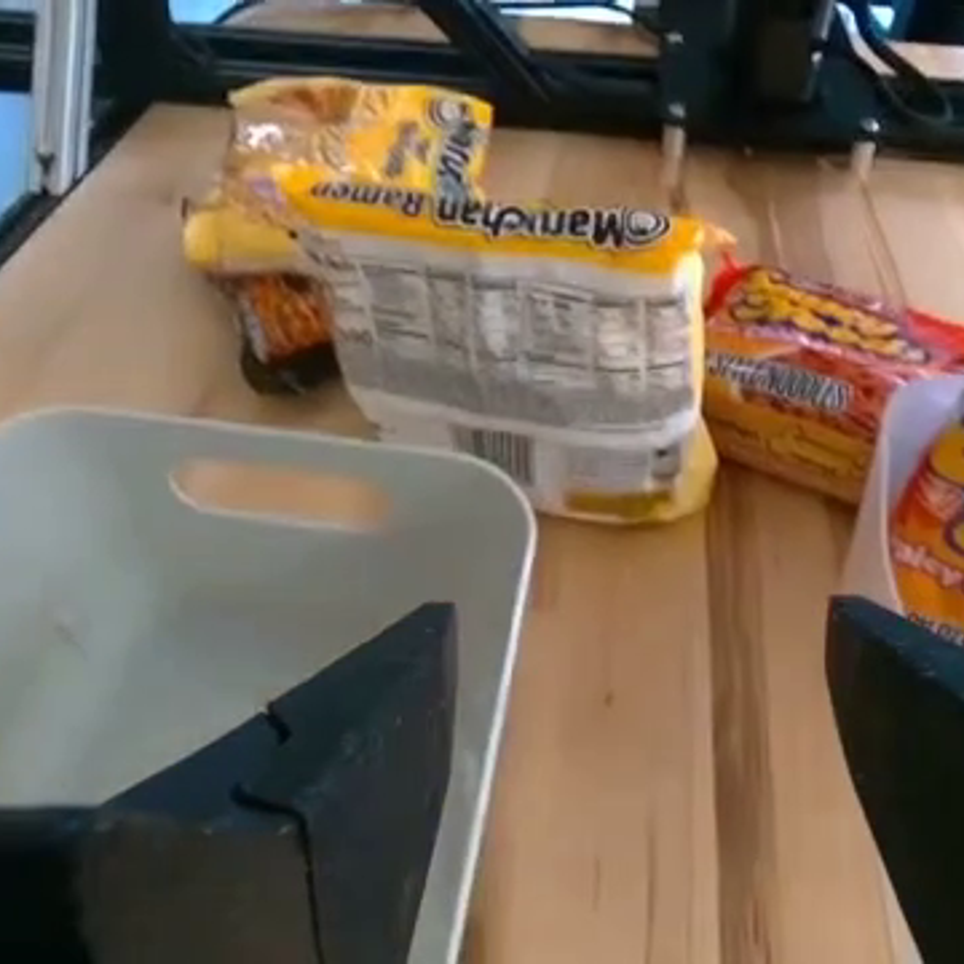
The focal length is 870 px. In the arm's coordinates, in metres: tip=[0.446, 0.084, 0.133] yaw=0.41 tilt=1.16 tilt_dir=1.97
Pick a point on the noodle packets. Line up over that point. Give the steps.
Noodle packets: pixel (531, 319)
Spot straight below the gripper: below the image
Error right in the image ≈ -0.021 m
Error up in the image ≈ 0.145 m
Image right, in the arm's axes = (cos(yaw), sin(yaw)) = (cos(0.41), sin(0.41)) = (0.917, 0.399)
Image up, in the arm's axes = (-sin(yaw), cos(yaw)) = (-0.399, 0.917)
Move = error right · image right + error up · image up = -0.021 · (0.917, 0.399) + 0.145 · (-0.399, 0.917) = (-0.077, 0.125) m
Goal = tip + move = (0.446, 0.084) + (-0.077, 0.125) = (0.369, 0.209) m
Length of the move = √((-0.077)² + 0.125²) = 0.147 m
Lined up before the move (within 0.02 m)? 0.147 ≥ 0.02, so no
